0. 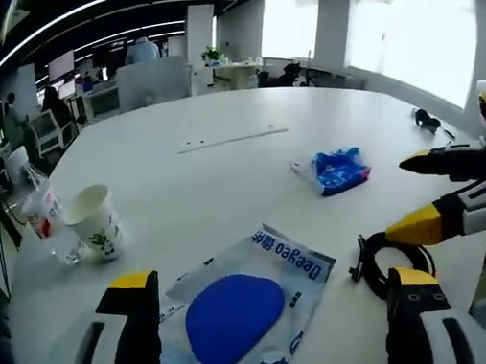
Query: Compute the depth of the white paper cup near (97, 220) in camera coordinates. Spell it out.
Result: one hundred eighty-four millimetres
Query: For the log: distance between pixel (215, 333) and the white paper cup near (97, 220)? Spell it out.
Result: one hundred seventy-two millimetres
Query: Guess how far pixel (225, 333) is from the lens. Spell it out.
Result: one hundred forty-seven millimetres
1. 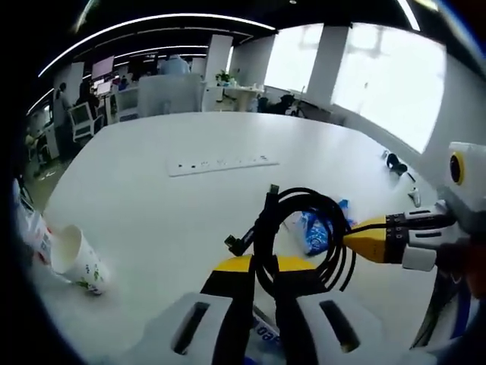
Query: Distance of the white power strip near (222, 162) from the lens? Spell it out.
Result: four hundred two millimetres
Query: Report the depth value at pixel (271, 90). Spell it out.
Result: two thousand four hundred ninety-nine millimetres
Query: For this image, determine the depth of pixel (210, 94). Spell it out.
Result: two thousand four hundred twenty-one millimetres
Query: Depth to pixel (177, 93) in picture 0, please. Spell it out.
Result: one thousand one hundred ten millimetres
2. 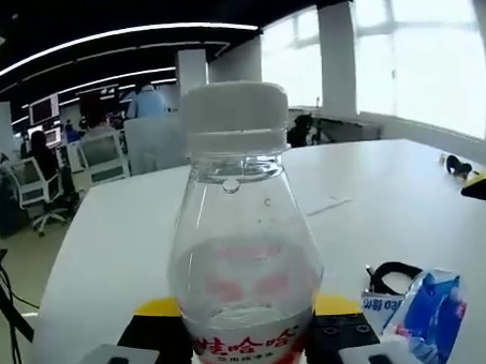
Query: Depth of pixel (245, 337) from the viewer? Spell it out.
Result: sixty-one millimetres
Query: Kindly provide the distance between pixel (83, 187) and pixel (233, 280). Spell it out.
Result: three thousand seven hundred sixteen millimetres
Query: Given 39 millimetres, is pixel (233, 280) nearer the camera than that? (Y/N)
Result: N
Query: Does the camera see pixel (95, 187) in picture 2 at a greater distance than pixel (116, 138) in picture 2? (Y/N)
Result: N
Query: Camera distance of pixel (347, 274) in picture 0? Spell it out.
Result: one hundred ninety-five millimetres
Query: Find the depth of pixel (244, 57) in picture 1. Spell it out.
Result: four thousand two hundred forty-four millimetres
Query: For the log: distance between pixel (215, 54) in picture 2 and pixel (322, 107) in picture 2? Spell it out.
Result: four thousand eleven millimetres
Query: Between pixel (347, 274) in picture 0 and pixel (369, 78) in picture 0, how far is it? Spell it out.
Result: two thousand six hundred forty-one millimetres
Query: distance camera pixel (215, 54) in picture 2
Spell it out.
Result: five thousand five hundred eighty-three millimetres
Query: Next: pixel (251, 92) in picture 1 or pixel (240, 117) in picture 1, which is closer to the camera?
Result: pixel (240, 117) in picture 1
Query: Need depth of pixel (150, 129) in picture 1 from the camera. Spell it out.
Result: five hundred eighteen millimetres
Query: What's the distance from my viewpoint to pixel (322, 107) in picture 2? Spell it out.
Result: three thousand seventy-nine millimetres
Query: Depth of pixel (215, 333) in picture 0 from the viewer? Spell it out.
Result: one hundred forty-six millimetres
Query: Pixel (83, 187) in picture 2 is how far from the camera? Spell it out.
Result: two thousand eight hundred fifty-eight millimetres
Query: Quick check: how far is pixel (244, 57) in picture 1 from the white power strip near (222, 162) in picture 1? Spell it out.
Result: five thousand eight hundred ninety-one millimetres
